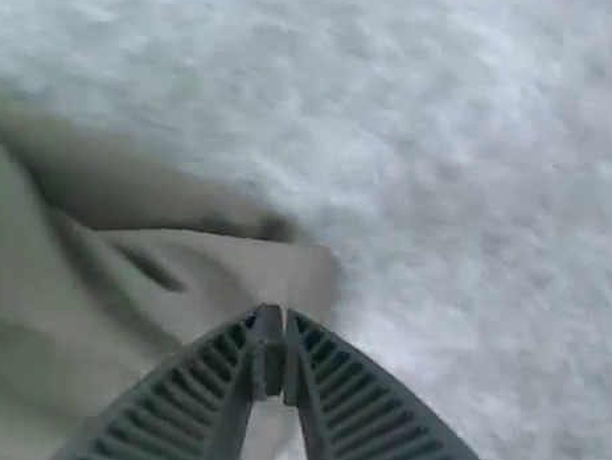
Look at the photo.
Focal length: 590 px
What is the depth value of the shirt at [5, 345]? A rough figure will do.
about 16 cm

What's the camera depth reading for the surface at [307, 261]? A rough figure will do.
about 17 cm

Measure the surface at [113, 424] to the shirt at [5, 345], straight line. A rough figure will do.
about 9 cm

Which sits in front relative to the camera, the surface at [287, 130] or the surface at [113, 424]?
the surface at [113, 424]

